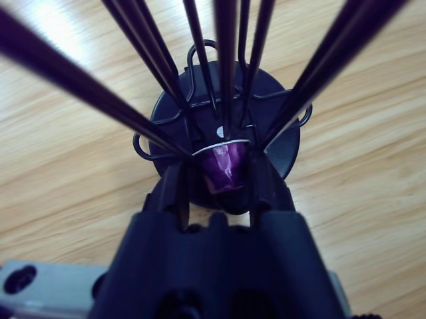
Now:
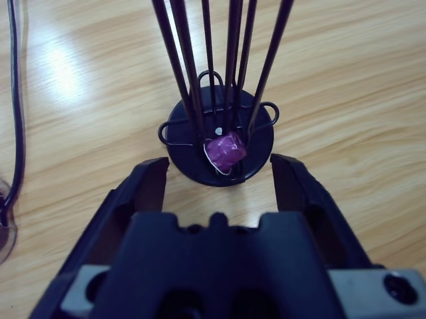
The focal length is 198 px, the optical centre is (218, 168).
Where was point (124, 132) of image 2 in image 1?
[96, 133]
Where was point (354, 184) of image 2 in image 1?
[404, 205]
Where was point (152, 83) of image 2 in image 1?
[129, 60]
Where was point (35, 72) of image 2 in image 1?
out of view
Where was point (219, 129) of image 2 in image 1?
[221, 129]
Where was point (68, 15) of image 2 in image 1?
out of view
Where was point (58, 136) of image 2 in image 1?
[16, 140]
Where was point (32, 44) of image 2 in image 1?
out of view
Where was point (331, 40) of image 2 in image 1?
out of view
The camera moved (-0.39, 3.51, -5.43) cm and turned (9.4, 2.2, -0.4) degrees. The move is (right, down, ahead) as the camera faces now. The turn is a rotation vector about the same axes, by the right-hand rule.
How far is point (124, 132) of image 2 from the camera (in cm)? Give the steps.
In image 1: (96, 133)
Lens distortion: small
With the camera's turn undone = (96, 133) rotated by (-9.4, -2.2, 0.4) degrees = (87, 165)
Parallax in x = 87 - 124 = -37 px
Pixels from centre = 87 - 218 = -131 px
Depth = (focal length · move right - pixels from centre · move ahead) / parallax = (198 · (-0.39) - (-131) · (-5.43)) / (-37) = (-77.22 - 711.33) / (-37) = -788.55 / (-37) = 21.3 cm
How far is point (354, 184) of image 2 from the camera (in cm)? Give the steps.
In image 1: (404, 205)
Lens distortion: small
With the camera's turn undone = (404, 205) rotated by (-9.4, -2.2, 0.4) degrees = (398, 239)
Parallax in y = 239 - 184 = 55 px
Pixels from centre = 239 - 168 = 71 px
Depth = (focal length · move down - pixels from centre · move ahead) / parallax = (198 · 3.51 - 71 · (-5.43)) / 55 = (694.98 - (-385.53)) / 55 = 1080.51 / 55 = 19.6 cm
